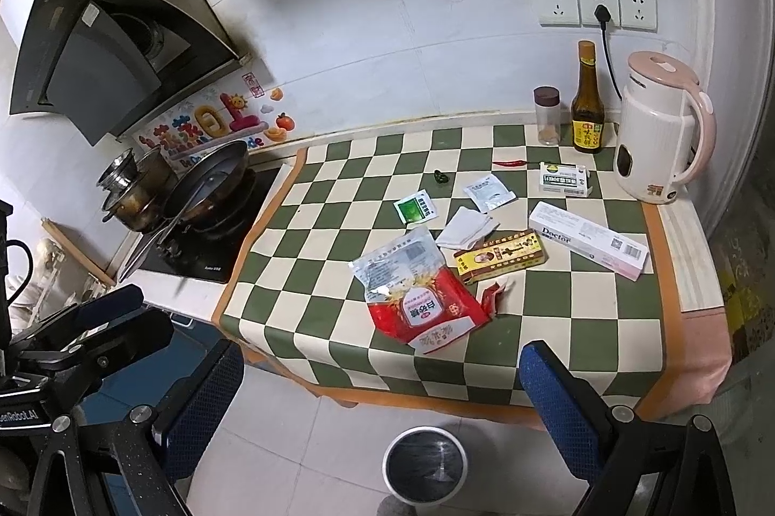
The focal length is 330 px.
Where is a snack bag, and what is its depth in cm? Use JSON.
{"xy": [417, 303], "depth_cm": 50.7}
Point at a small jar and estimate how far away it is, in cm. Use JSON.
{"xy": [546, 97], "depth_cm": 54.4}
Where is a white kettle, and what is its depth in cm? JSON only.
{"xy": [659, 168], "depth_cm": 38.5}
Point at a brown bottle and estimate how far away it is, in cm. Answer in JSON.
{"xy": [587, 110], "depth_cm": 50.3}
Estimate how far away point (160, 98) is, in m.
0.754
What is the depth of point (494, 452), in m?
0.935
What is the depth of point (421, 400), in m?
0.569
